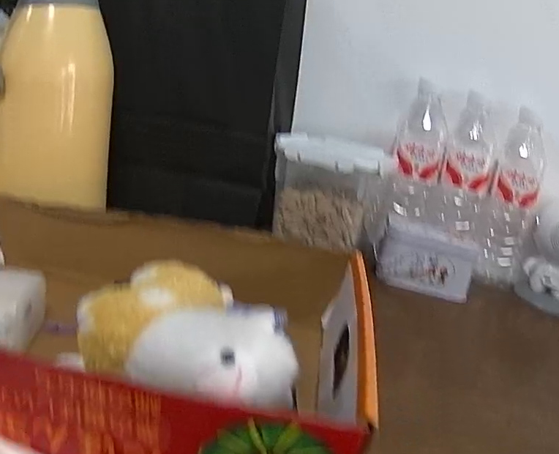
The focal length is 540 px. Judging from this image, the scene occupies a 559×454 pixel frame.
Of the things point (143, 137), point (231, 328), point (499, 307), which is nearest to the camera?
point (231, 328)

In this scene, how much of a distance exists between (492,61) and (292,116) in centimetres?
26.5

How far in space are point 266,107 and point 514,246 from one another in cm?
33.6

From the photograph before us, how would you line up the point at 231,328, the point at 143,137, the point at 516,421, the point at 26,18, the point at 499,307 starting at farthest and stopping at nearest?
the point at 143,137
the point at 499,307
the point at 26,18
the point at 516,421
the point at 231,328

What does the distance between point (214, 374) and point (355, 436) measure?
0.221 ft

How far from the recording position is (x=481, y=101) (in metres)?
0.622

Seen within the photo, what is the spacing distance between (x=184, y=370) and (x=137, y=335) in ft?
0.114

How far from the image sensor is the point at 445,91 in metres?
0.641

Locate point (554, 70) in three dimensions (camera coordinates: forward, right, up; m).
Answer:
(0.609, 0.347, 0.212)

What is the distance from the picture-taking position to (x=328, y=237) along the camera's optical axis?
58.6cm

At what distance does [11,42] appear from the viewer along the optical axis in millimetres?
488

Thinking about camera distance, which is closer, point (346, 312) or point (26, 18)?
point (346, 312)

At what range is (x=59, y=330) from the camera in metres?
0.365

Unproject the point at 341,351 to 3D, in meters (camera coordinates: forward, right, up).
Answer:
(0.330, 0.039, -0.076)

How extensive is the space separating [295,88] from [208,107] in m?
0.126

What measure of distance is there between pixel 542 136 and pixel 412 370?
37.5 cm

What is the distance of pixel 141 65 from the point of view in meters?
0.625

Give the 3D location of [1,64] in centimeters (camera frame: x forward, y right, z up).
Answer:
(48.8, -27.2, 17.9)

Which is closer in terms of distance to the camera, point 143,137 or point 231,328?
point 231,328

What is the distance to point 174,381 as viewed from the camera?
236 millimetres

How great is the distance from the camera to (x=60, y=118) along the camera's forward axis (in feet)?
1.690

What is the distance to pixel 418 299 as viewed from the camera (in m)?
0.555

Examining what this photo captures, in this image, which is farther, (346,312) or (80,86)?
(80,86)
